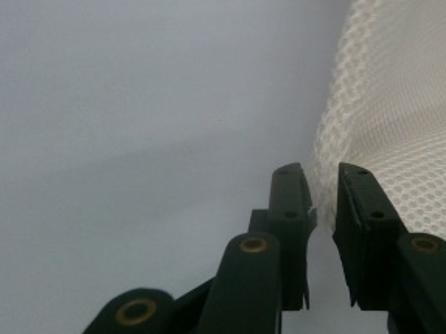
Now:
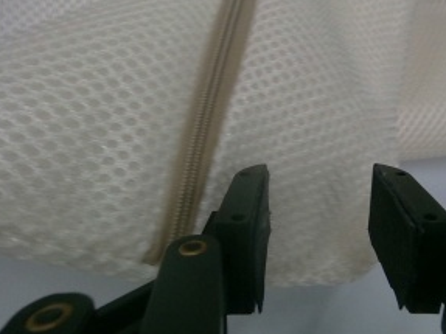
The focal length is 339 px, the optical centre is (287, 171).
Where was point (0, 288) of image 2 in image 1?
[324, 267]
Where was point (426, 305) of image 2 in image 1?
on the gripper
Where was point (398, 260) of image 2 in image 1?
on the gripper
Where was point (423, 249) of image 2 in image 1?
on the gripper
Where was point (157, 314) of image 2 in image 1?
on the gripper
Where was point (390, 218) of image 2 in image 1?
on the gripper
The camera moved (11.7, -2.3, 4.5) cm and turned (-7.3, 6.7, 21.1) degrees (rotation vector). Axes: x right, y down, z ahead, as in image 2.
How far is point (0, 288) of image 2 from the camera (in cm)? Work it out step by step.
Same point in image 1: (324, 267)
Lens distortion: small
Without the rotation = (324, 267) rotated by (7.3, -6.7, -21.1) degrees = (308, 210)
Shift in x = 308 - 0 = 308 px
Pixels from centre = 308 - 287 = 21 px
Depth = (focal length * move right - pixels from centre * move ahead) / shift = (339 * 11.7 - 21 * 4.5) / 308 = (3966.3 - 94.5) / 308 = 3871.8 / 308 = 12.6 cm
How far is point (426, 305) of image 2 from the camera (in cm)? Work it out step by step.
Same point in image 1: it moves with the camera, so can't triangulate
Estimated depth ~ 7.5 cm
